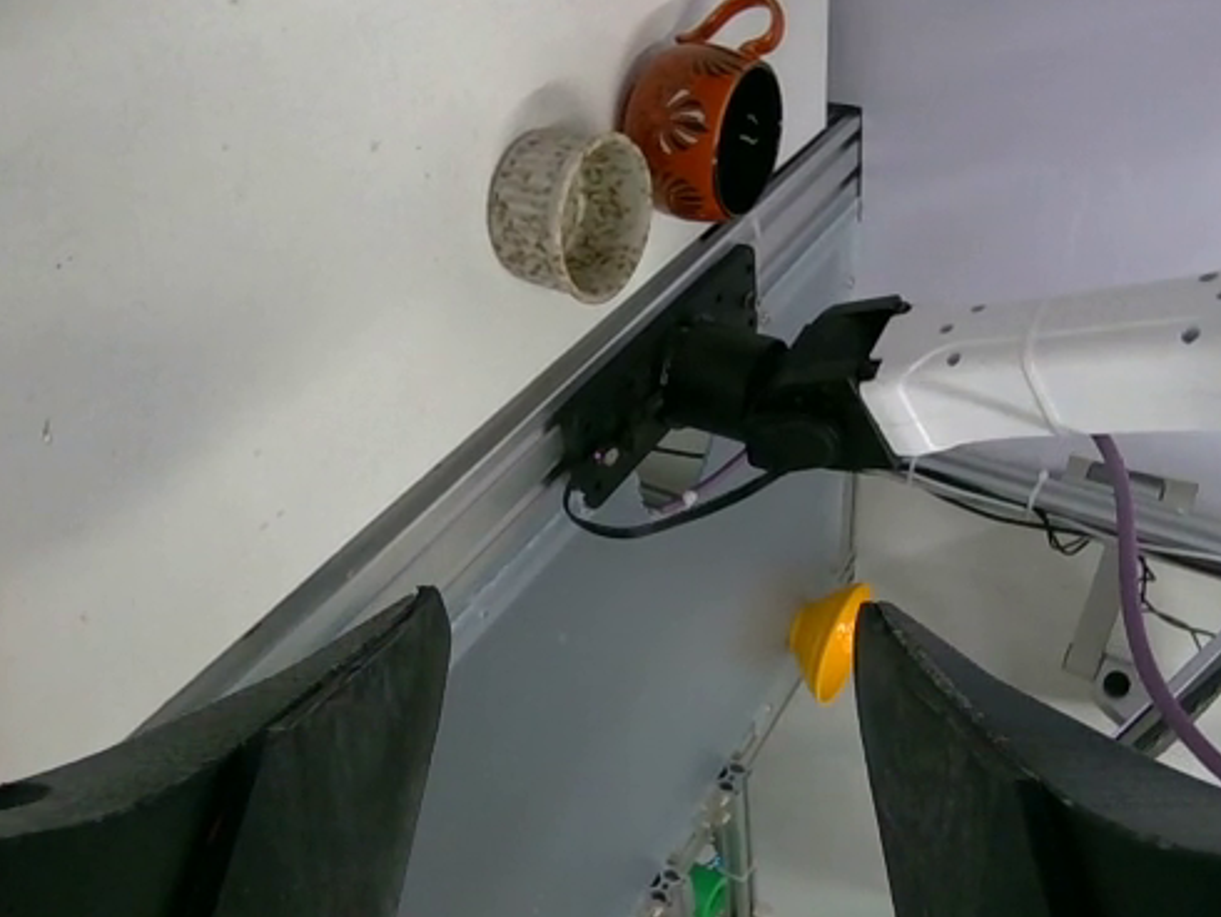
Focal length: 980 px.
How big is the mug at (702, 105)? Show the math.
Physical span ~ 10.0 cm
Edges: (700, 220), (705, 18)
Apparent span = sqrt((705 - 700)**2 + (220 - 18)**2) = 202 px
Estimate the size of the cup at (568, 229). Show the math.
Physical span ~ 6.3 cm
Edges: (563, 290), (576, 134)
Apparent span = sqrt((576 - 563)**2 + (290 - 134)**2) = 157 px
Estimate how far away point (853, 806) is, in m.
1.539
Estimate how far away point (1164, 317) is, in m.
0.397
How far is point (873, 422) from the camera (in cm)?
47.7
